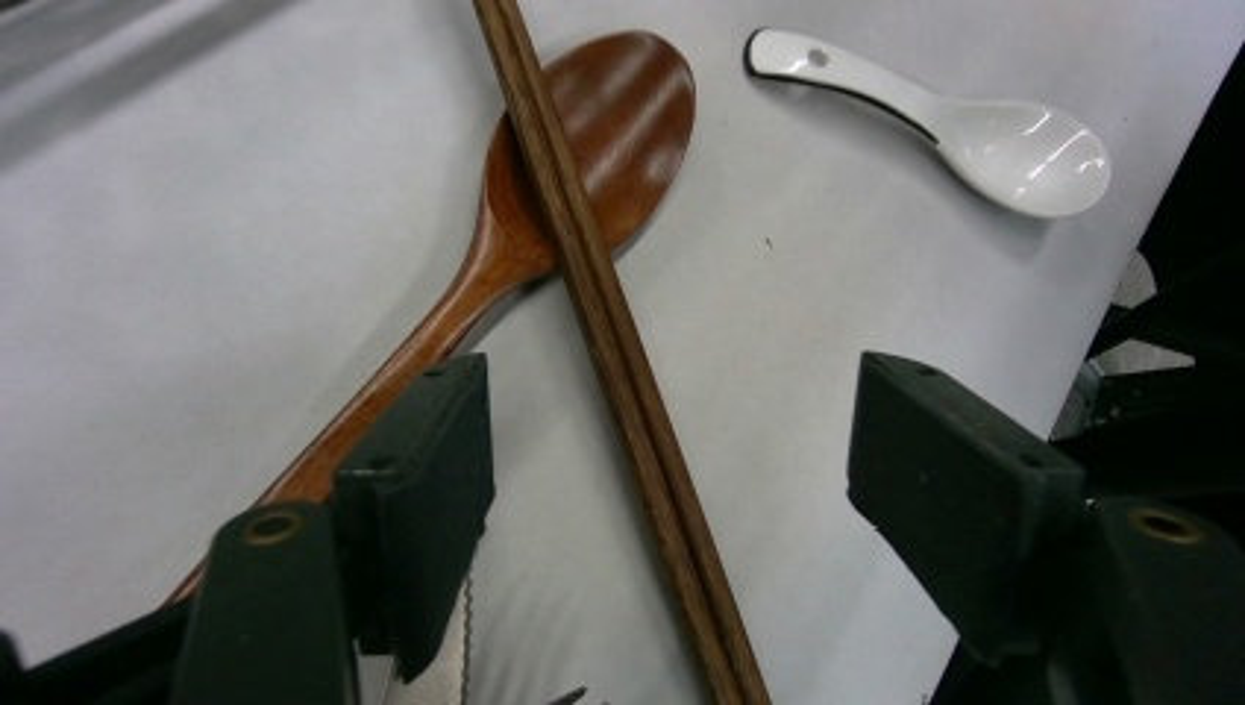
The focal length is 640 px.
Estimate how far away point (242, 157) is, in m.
0.131
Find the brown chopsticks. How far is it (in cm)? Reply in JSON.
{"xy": [588, 280], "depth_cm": 14.3}
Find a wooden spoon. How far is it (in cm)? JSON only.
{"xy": [588, 133], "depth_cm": 14.6}
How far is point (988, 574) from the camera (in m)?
0.072
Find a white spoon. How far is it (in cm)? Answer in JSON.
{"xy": [952, 124], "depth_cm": 20.7}
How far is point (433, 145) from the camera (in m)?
0.148
